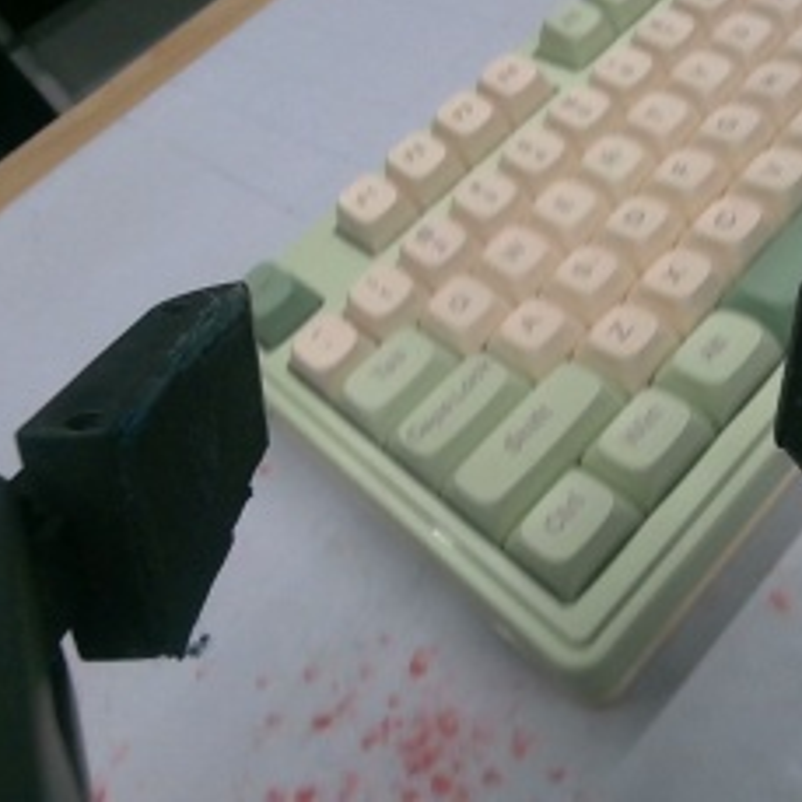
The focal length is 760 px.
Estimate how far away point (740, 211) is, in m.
0.173
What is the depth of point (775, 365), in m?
0.158
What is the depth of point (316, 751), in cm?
16.0
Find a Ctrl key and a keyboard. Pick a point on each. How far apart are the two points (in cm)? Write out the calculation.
Ctrl key: pixel (572, 530), depth: about 14.1 cm
Keyboard: pixel (758, 127), depth: about 18.8 cm
Offset across the image: about 10.5 cm
Depth offset = 18.8 - 14.1 = 4.7 cm
Total distance = sqrt(offset across the image^2 + depth offset^2) = sqrt(10.5^2 + 4.7^2) = 11.5 cm
